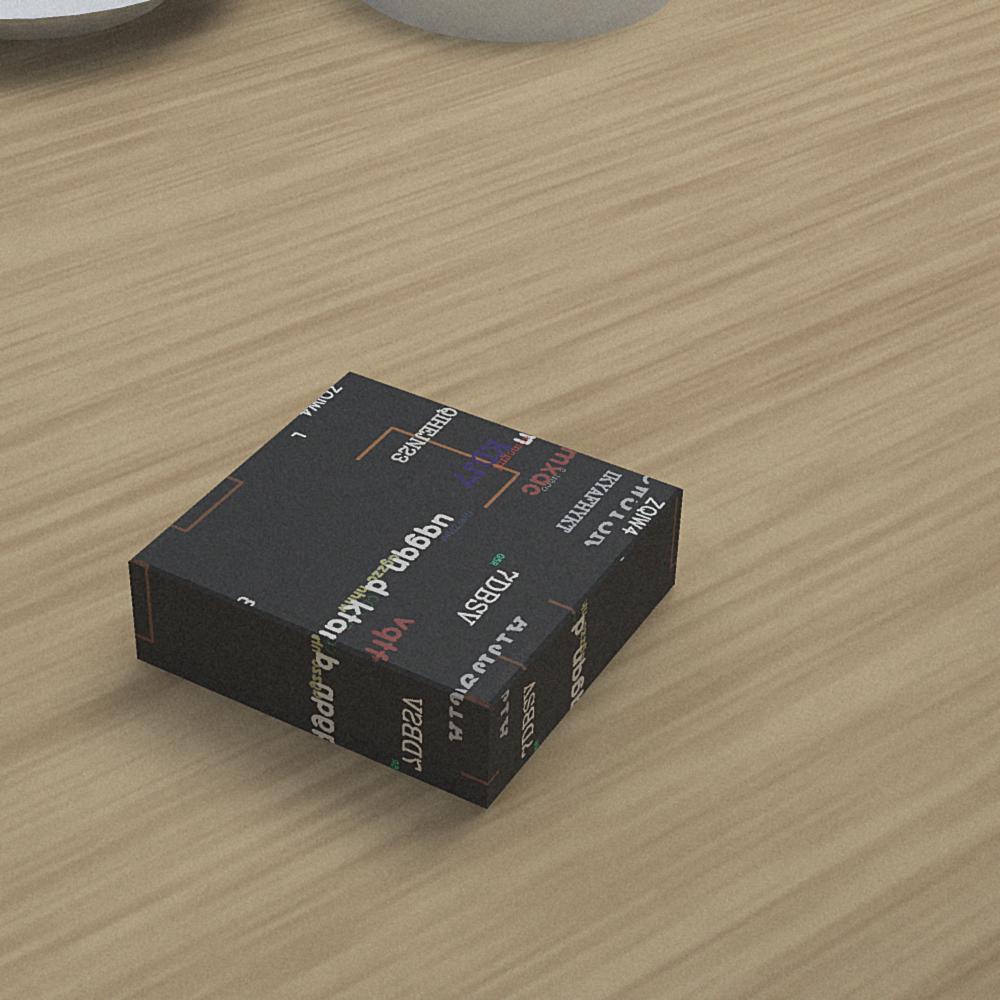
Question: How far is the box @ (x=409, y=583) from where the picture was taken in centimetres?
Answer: roughly 44.5cm

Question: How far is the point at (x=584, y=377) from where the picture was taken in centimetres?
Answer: roughly 55.3cm

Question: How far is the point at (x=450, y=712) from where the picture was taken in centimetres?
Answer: roughly 42.4cm

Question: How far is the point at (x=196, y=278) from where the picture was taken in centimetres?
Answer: roughly 58.5cm

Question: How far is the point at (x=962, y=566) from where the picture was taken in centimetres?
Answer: roughly 49.7cm

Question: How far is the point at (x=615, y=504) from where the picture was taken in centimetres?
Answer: roughly 46.7cm

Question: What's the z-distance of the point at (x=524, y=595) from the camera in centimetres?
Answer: roughly 44.3cm

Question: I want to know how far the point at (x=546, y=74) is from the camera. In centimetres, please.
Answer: roughly 68.3cm

